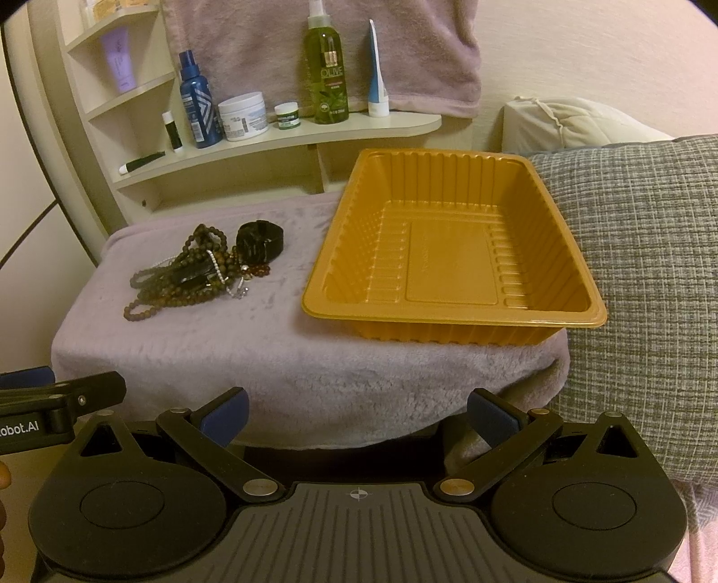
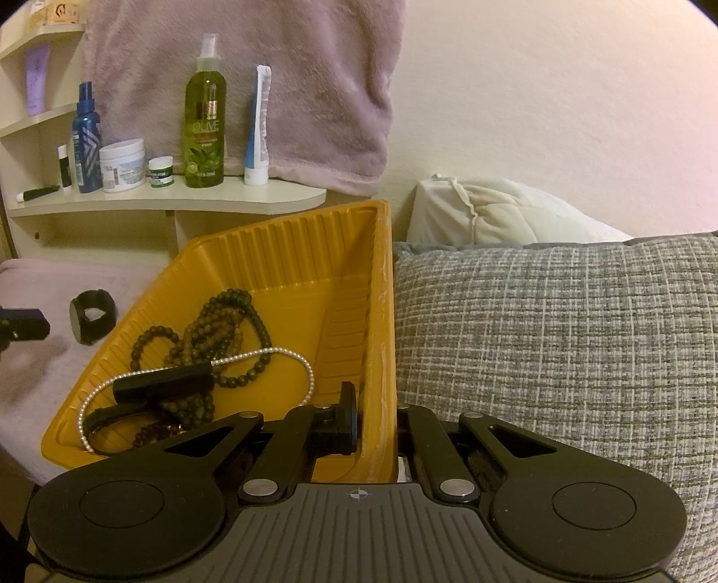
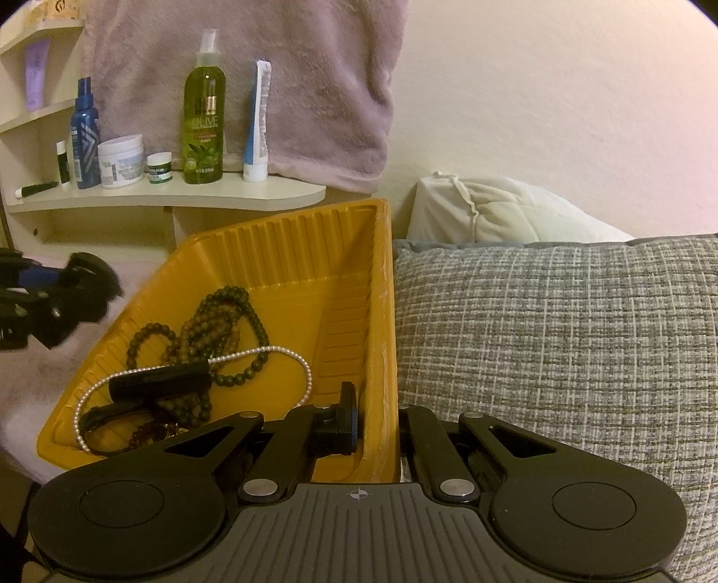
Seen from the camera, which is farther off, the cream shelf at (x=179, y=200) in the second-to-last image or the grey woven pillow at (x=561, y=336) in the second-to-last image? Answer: The cream shelf
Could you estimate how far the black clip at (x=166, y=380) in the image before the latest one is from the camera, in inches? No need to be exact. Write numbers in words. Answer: Seven inches
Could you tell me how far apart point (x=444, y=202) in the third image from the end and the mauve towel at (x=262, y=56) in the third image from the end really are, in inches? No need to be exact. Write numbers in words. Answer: Twelve inches
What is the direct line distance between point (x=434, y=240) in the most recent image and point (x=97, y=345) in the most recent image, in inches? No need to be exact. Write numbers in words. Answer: Fourteen inches
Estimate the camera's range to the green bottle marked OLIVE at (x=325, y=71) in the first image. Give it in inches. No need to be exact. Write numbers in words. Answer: Thirteen inches
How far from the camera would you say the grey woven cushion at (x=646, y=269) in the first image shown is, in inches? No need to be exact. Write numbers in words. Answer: Eight inches
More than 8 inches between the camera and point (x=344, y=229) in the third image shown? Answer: Yes
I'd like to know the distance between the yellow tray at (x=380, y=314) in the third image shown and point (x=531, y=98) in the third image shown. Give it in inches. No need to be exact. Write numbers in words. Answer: Fifteen inches
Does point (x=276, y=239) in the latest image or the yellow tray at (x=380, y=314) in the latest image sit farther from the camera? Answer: Point (x=276, y=239) in the latest image
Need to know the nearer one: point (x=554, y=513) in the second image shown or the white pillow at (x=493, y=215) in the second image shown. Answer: Point (x=554, y=513) in the second image shown
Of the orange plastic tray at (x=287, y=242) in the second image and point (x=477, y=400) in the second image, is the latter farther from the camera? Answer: No
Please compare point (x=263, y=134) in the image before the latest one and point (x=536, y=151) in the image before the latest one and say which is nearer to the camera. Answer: Point (x=263, y=134) in the image before the latest one
